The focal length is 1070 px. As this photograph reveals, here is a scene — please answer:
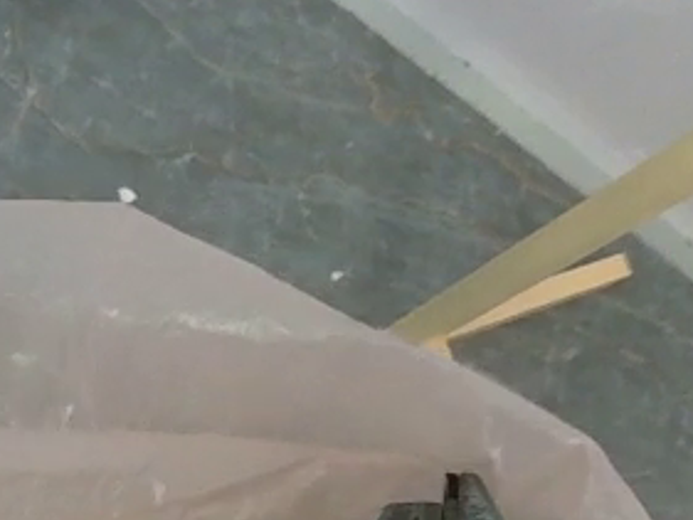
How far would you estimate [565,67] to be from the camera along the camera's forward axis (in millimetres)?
545

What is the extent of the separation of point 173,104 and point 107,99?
28 mm

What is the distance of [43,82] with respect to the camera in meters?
0.47

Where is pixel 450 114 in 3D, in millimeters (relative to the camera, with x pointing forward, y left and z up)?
(548, -54, 73)

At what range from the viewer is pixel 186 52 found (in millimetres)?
503

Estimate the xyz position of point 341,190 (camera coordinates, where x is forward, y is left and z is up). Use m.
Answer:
(0.510, 0.001, 0.031)

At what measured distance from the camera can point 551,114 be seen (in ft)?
1.86

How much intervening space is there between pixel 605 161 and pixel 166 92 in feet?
0.76

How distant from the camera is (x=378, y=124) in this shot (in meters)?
0.53

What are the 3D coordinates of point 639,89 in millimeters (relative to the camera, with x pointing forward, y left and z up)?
(532, -148, 84)

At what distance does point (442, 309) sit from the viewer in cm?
41.7

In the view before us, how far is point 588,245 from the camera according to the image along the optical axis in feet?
1.09

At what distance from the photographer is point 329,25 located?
21.14 inches

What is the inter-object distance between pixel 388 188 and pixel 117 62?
0.13m

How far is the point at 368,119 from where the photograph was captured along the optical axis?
52.8 cm
